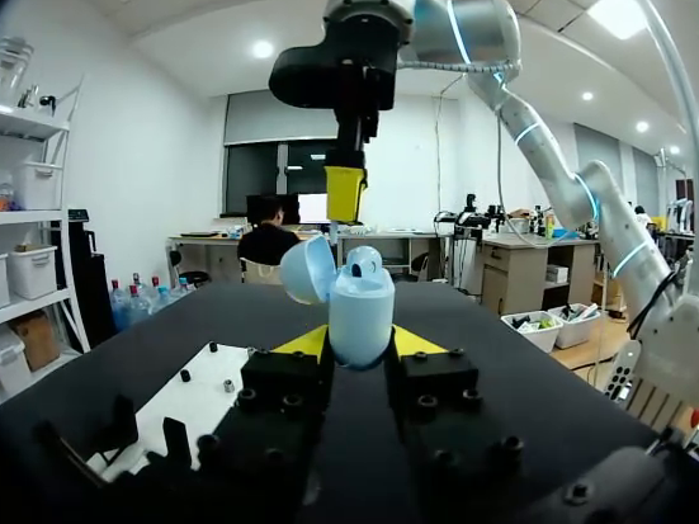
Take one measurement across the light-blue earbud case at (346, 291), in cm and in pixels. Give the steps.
Real size ≈ 5.5 cm
Edge pixels: (309, 240), (387, 346)
Size in pixels = √((387 − 309)² + (346 − 240)²) = 132 px
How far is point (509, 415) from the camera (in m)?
0.18
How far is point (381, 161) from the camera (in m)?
2.91
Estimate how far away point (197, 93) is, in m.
2.52
